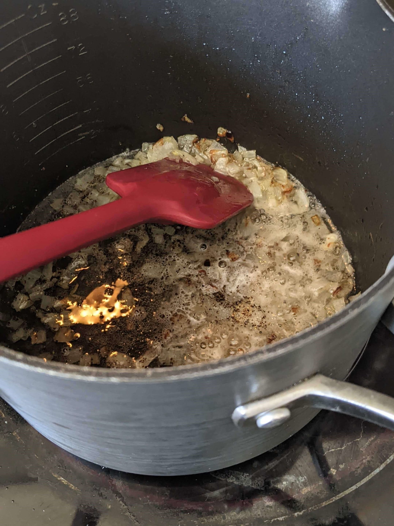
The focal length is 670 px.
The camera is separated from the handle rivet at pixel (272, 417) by 28 cm.
